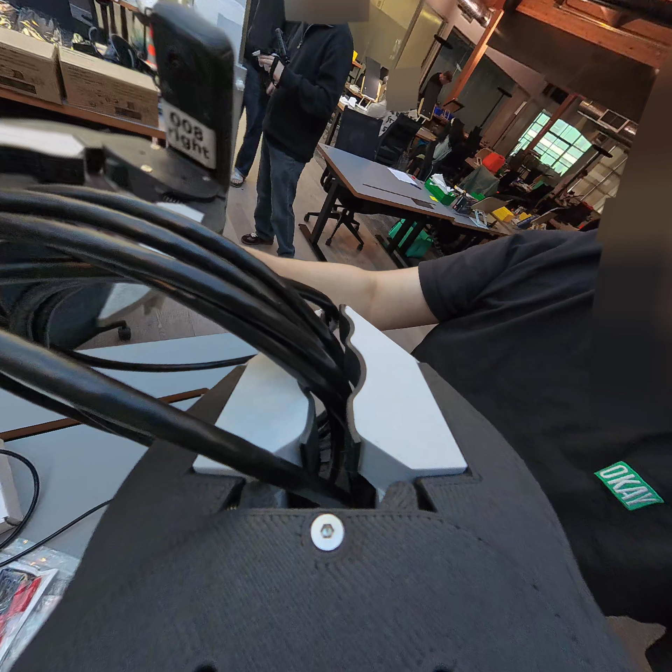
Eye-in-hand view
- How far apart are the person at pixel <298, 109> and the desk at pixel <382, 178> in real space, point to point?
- 1095 mm
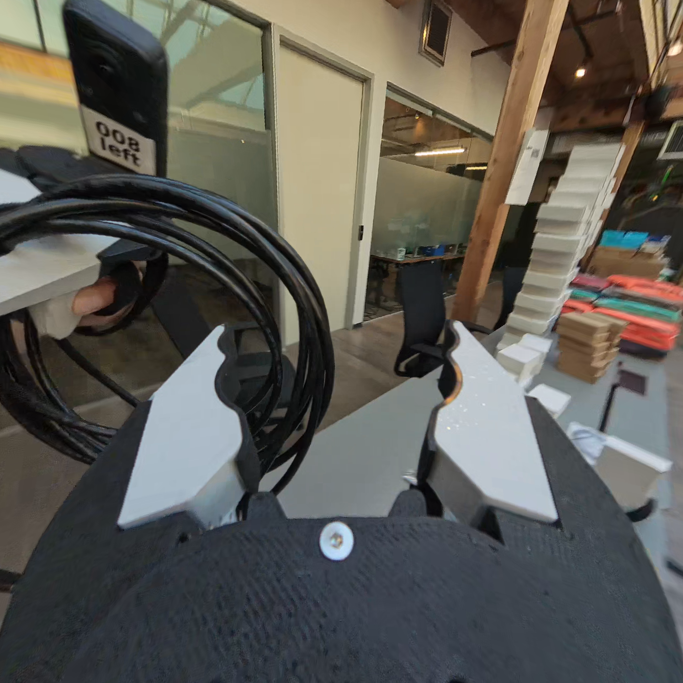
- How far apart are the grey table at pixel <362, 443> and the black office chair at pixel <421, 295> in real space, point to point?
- 1101 mm
